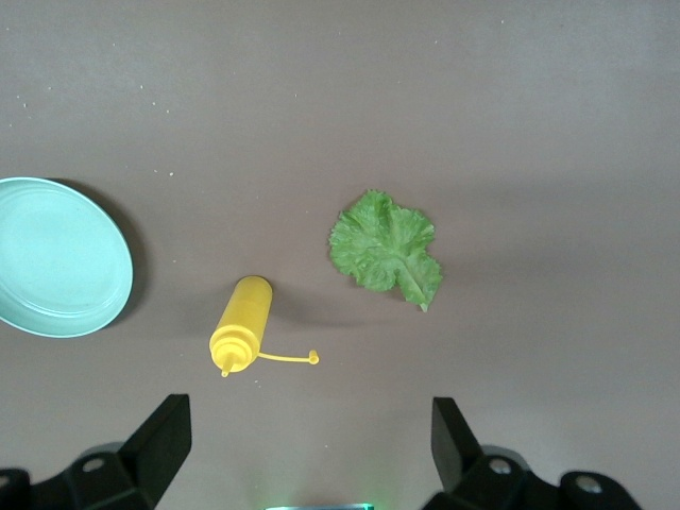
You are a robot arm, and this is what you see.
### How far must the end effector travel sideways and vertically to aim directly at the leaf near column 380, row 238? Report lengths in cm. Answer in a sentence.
The alignment correction needed for the leaf near column 380, row 238 in the gripper's own frame is 6.0 cm right and 4.3 cm up.

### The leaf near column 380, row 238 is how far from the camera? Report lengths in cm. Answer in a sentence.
From the lens, the leaf near column 380, row 238 is about 49.4 cm away.

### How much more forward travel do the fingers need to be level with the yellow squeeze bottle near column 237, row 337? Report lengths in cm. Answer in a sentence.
To be level with the yellow squeeze bottle near column 237, row 337, the gripper must still advance 21.4 cm.

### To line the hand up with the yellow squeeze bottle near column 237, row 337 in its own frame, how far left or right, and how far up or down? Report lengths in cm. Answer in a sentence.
Aligning the claw with the yellow squeeze bottle near column 237, row 337 in the gripper's frame takes 8.4 cm left and 4.0 cm down.

